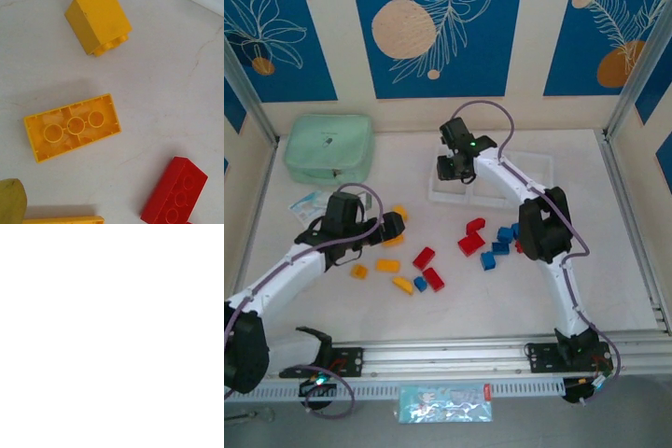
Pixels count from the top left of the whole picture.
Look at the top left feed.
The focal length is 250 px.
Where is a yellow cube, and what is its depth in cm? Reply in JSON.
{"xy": [98, 19], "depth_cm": 18.3}
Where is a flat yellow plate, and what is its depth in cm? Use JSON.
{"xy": [71, 127], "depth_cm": 17.6}
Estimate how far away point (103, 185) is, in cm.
20.3
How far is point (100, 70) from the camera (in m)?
0.213
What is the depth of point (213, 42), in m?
0.289
